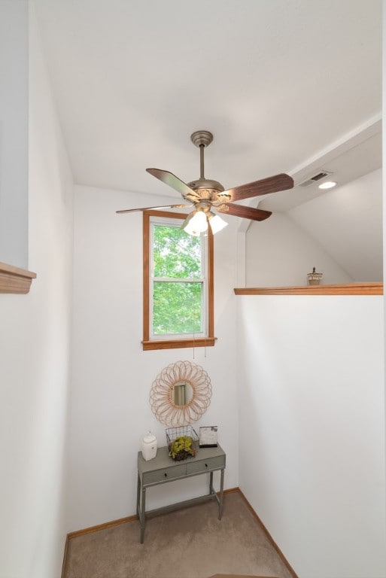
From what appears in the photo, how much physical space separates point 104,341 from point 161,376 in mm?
651

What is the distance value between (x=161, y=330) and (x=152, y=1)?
2.23 m

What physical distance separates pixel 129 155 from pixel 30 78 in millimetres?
1038

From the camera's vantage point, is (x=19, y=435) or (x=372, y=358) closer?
(x=19, y=435)

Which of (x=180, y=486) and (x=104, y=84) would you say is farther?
(x=180, y=486)

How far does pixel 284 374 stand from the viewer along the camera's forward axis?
2.07m

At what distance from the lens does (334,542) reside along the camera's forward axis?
5.17 feet

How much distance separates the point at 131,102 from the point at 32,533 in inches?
76.5

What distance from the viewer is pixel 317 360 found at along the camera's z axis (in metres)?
1.74

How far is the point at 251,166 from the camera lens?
2.05 metres

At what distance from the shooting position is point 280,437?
83.1 inches

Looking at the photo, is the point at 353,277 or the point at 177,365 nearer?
the point at 177,365

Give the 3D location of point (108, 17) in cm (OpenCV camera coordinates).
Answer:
(-31, -99, 95)

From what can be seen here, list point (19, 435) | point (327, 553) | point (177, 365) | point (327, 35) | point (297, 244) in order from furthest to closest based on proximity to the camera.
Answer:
point (297, 244)
point (177, 365)
point (327, 553)
point (327, 35)
point (19, 435)

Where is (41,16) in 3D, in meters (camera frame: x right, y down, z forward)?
(-0.55, -0.99, 0.95)

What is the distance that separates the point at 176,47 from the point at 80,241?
1.67 metres

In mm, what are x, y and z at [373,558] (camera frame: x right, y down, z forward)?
(933, 1389, 1347)

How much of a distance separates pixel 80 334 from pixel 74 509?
149 centimetres

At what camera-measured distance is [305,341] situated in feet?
6.08

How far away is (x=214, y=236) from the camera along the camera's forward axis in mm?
2773

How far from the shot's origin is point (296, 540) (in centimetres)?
189

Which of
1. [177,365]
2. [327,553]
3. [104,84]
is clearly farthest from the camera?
[177,365]

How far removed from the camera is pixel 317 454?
5.68 ft
